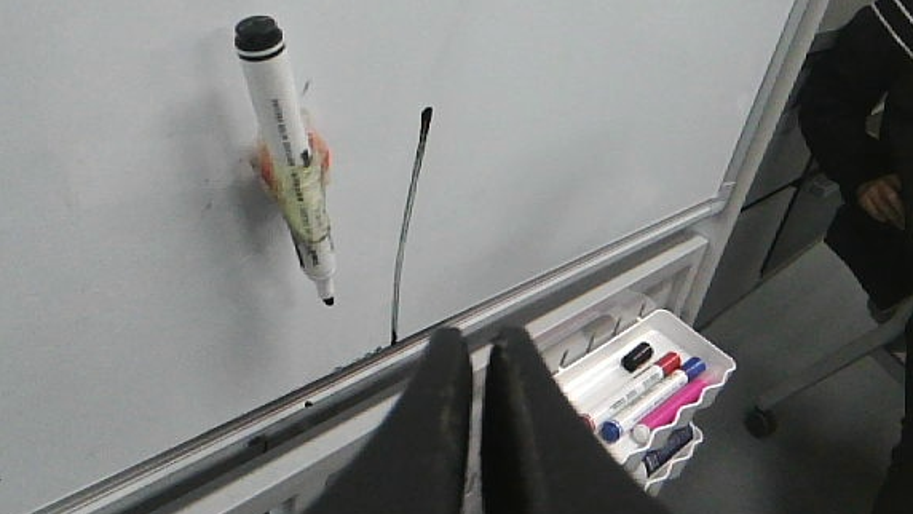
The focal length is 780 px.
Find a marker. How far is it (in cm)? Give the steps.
Location: (299, 190)
Edge pixels: (273, 165), (314, 154)
Size in pixels = sqrt((314 - 273)**2 + (165 - 154)**2) = 42 px
True size ~ 1.5 cm
Depth = focal length * true size / size in pixels = 780 * 1.5 / 42 = 27.9 cm
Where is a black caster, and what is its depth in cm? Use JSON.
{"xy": [760, 422], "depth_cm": 173.7}
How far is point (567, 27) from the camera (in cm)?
40.2
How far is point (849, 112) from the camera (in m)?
1.598
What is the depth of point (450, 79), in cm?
35.3
